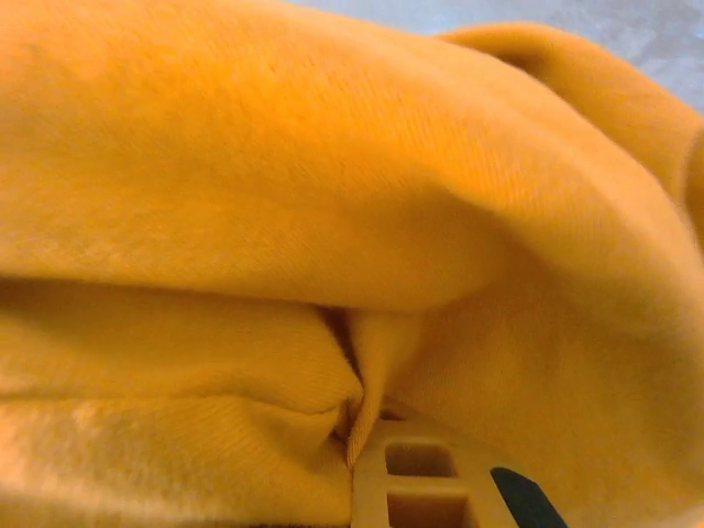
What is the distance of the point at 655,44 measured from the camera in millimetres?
230

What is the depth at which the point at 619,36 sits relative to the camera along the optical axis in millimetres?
240

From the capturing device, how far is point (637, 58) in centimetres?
23.4

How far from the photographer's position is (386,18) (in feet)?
1.11

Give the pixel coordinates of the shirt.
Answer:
(329, 197)

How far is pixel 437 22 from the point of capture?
312mm
